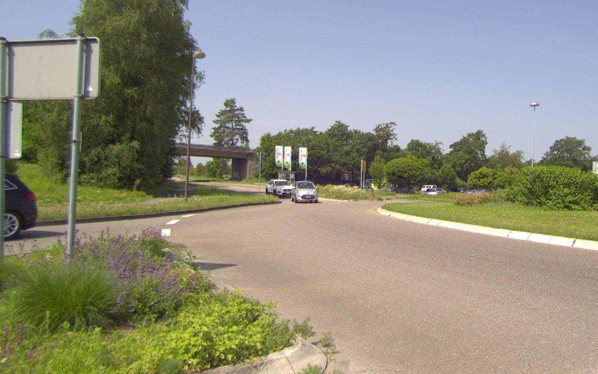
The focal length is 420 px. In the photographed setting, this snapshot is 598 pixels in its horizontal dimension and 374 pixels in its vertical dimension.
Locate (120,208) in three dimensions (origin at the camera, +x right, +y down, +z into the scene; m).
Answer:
(-6.08, 0.70, 15.05)

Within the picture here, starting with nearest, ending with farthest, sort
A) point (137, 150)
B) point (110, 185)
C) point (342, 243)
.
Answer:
1. point (342, 243)
2. point (110, 185)
3. point (137, 150)

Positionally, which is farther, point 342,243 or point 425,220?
point 425,220

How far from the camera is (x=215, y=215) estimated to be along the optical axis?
14667 mm

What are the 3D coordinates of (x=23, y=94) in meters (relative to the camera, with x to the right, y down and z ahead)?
(-3.62, -1.18, 5.90)

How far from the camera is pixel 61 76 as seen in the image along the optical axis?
5.70 metres

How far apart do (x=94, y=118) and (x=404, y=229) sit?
2591 centimetres

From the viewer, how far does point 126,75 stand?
30.0m

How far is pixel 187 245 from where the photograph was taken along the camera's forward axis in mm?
8674

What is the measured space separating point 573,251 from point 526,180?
1008 centimetres

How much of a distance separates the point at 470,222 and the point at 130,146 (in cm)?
2470

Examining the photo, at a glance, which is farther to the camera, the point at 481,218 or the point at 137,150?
the point at 137,150

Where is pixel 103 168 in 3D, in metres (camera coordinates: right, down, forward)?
(-12.87, -1.22, 29.14)

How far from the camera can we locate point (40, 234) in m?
9.91

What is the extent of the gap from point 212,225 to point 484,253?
706cm

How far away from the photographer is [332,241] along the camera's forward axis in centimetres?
879

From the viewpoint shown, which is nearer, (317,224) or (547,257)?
(547,257)

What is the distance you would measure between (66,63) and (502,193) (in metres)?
16.5

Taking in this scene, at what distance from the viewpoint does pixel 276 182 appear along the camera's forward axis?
38.9 m

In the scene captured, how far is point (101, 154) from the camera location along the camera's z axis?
2991 cm

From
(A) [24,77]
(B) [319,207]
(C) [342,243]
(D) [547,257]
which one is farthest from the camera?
(B) [319,207]

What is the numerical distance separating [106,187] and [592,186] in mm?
26049

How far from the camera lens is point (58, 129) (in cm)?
2839
